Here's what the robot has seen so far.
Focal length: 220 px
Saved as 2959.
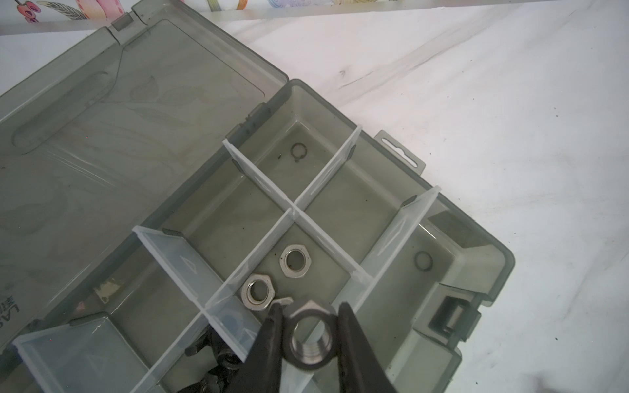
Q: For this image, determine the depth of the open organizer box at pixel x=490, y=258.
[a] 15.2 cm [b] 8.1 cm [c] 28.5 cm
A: a
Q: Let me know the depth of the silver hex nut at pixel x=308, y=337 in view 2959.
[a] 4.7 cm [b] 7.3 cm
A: b
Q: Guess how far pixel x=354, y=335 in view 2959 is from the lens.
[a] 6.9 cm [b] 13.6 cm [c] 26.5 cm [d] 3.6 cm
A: a
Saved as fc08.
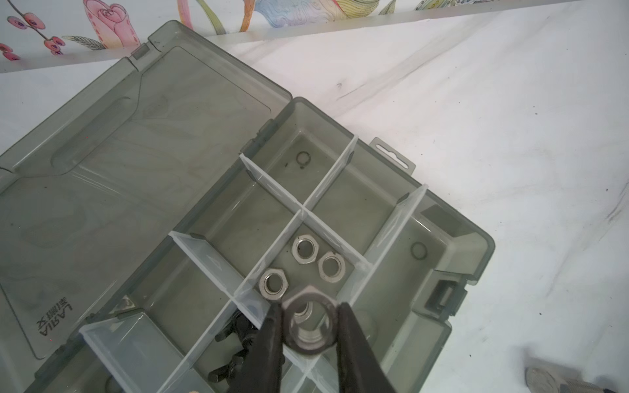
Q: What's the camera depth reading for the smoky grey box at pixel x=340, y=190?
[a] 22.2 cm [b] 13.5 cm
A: a
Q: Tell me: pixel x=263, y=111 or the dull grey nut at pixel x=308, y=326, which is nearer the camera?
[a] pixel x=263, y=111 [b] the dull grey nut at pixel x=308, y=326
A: b
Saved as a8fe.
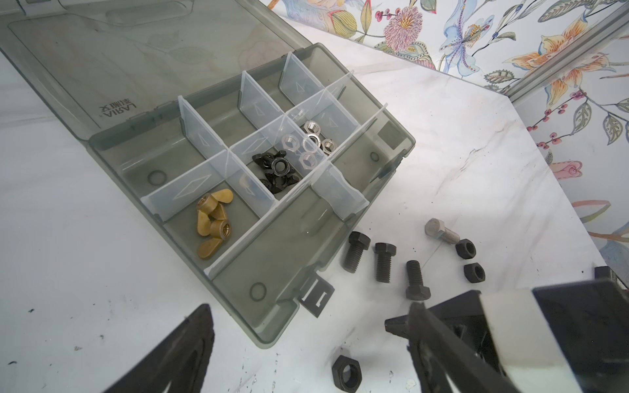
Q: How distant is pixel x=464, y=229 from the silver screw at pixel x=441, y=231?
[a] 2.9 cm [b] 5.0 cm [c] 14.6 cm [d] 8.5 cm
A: d
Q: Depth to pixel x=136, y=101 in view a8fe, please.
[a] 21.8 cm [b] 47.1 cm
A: a
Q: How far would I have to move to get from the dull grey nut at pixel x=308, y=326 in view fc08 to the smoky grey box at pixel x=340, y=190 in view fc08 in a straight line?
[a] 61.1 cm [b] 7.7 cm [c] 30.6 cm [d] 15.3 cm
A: d
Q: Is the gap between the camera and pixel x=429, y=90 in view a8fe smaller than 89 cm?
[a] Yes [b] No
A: a
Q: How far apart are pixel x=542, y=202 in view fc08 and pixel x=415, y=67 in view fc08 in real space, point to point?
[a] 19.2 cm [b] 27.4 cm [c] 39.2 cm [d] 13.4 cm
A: a
